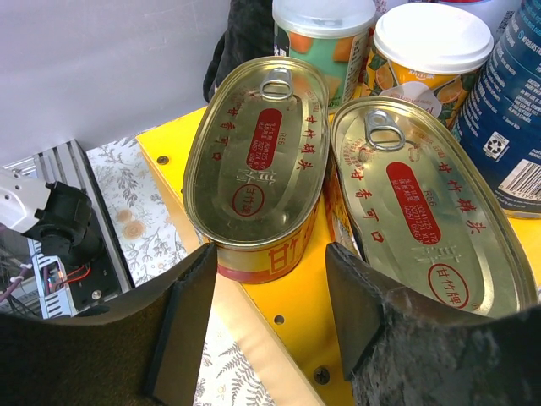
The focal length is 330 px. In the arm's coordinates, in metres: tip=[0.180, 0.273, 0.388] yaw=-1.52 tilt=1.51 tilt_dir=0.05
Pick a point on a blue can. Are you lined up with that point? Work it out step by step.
Blue can: pixel (496, 127)
Spot straight below the gripper: (271, 248)
Error right in the image ~ 0.118 m
Error up in the image ~ 0.062 m
Image right, in the arm's axes = (cos(yaw), sin(yaw)) = (cos(-1.52), sin(-1.52)) = (0.051, -0.999)
Image up, in the arm's axes = (-sin(yaw), cos(yaw)) = (0.999, 0.051)
Move = error right * image right + error up * image up = 0.118 * (0.051, -0.999) + 0.062 * (0.999, 0.051) = (0.068, -0.115) m
Goal = tip + move = (0.180, 0.273) + (0.068, -0.115) = (0.248, 0.158) m
Length of the move = sqrt(0.068**2 + (-0.115)**2) = 0.134 m
Lined up (within 0.02 m)? 0.134 >= 0.02, so no
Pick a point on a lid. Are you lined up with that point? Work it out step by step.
Lid: pixel (316, 19)
Spot straight below the gripper: (271, 248)
Error right in the image ~ 0.028 m
Error up in the image ~ 0.140 m
Image right, in the arm's axes = (cos(yaw), sin(yaw)) = (cos(-1.52), sin(-1.52)) = (0.051, -0.999)
Image up, in the arm's axes = (-sin(yaw), cos(yaw)) = (0.999, 0.051)
Move = error right * image right + error up * image up = 0.028 * (0.051, -0.999) + 0.140 * (0.999, 0.051) = (0.141, -0.021) m
Goal = tip + move = (0.180, 0.273) + (0.141, -0.021) = (0.321, 0.252) m
Length of the move = sqrt(0.141**2 + (-0.021)**2) = 0.143 m
Lined up (within 0.02 m)? 0.143 >= 0.02, so no
